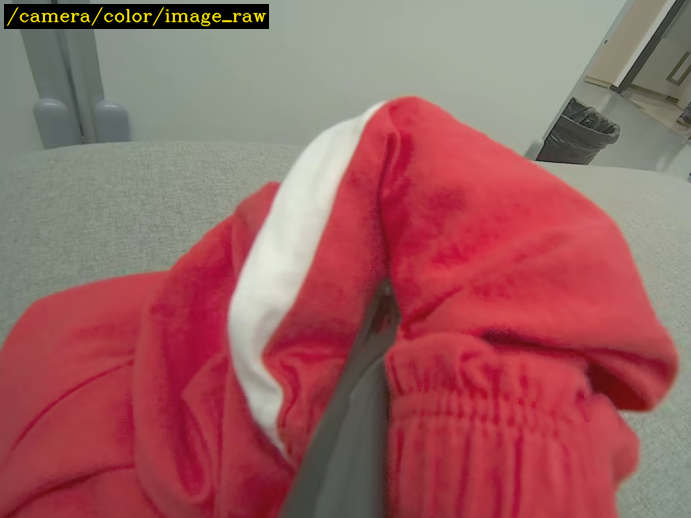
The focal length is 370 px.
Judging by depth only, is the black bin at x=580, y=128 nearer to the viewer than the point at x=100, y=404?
No

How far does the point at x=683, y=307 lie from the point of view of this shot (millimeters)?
288 millimetres

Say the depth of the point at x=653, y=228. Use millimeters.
385 millimetres

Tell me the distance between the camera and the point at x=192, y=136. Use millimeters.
613 millimetres

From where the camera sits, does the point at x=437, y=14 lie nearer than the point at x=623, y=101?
Yes

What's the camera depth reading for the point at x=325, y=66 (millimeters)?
602 millimetres

